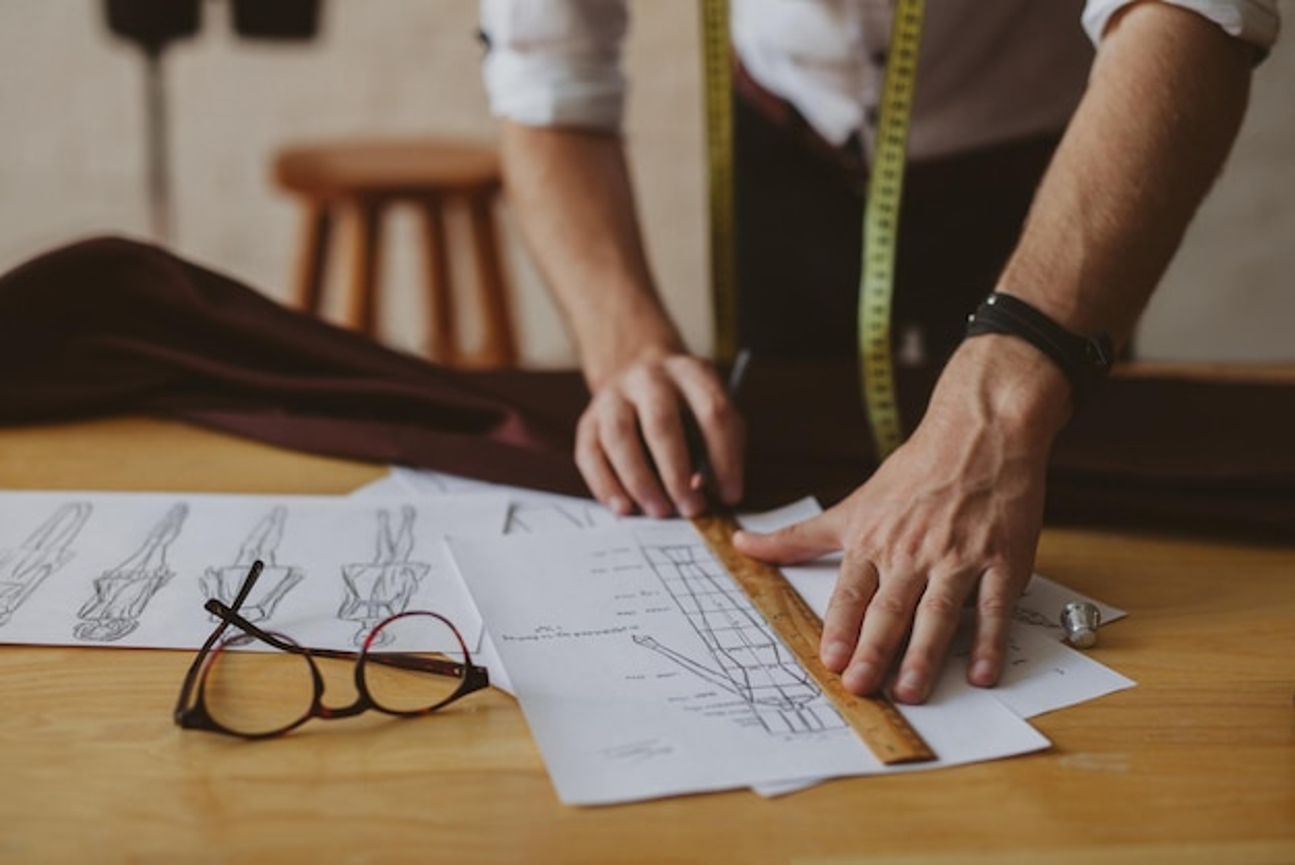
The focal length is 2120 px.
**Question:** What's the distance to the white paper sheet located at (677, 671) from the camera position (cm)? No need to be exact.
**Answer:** 96 cm

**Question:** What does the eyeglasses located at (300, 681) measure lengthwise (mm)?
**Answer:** 134 mm

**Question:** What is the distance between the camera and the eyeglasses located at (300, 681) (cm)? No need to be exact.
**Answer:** 96 cm

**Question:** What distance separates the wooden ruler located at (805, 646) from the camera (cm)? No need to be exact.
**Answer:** 99 cm

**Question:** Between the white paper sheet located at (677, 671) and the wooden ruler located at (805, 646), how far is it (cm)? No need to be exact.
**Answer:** 7 cm

